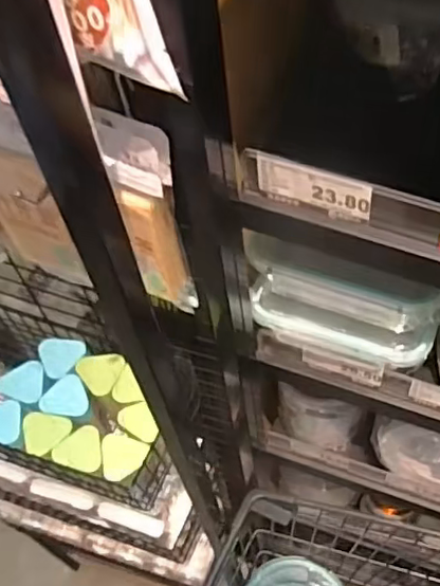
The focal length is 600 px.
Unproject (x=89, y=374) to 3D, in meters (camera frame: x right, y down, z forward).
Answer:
(-0.141, 0.099, 0.709)

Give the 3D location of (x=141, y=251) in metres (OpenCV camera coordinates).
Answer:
(-0.055, -0.024, 0.499)

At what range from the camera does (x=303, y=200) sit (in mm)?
502

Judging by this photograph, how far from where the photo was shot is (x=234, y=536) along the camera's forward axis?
74.0cm

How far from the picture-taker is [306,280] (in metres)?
0.595

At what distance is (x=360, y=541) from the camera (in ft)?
3.190

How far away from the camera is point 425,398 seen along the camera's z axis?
620mm

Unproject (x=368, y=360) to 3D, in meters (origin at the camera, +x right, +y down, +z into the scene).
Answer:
(0.153, 0.070, 0.609)

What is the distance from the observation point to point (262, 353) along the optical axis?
2.250ft

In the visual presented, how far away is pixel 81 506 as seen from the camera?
31.29 inches

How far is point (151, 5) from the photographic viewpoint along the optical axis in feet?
1.191

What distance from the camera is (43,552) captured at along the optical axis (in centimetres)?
142.8
